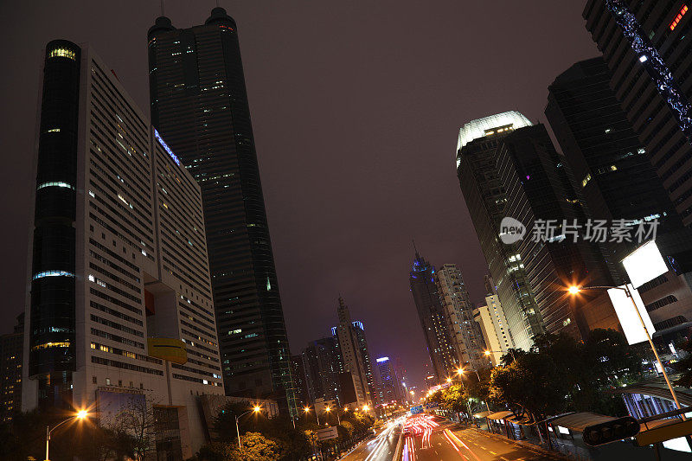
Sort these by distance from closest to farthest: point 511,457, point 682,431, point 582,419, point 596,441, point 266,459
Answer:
point 682,431
point 596,441
point 582,419
point 511,457
point 266,459

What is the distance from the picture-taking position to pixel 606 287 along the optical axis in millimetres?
27812

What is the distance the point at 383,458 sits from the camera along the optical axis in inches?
2511

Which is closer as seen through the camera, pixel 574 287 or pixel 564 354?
pixel 574 287

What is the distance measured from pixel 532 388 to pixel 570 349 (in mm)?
27458

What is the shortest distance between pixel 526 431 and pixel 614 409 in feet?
53.2

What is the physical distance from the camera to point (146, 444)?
255 feet

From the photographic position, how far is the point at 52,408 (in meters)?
78.9

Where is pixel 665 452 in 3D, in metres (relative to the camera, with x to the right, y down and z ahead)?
(20.71, 14.41, 30.27)

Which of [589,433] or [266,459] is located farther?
[266,459]

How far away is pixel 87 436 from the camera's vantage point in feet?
246

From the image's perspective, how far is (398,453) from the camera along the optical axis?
66.2 metres

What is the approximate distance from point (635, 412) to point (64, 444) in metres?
81.5

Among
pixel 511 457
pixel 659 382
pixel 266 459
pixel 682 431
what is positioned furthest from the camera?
pixel 266 459

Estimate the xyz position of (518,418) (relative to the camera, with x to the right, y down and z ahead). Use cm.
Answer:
(2068, 2250, 5597)

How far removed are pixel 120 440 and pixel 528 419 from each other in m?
62.6

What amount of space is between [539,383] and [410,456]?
19.4 m

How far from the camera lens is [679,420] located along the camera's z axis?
14031mm

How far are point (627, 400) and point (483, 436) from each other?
2154cm

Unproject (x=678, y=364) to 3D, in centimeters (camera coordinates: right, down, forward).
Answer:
(2468, 995, 3466)

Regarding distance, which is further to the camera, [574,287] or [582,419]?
[582,419]

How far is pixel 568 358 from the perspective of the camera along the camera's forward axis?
233 feet

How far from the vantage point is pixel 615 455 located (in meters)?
31.7
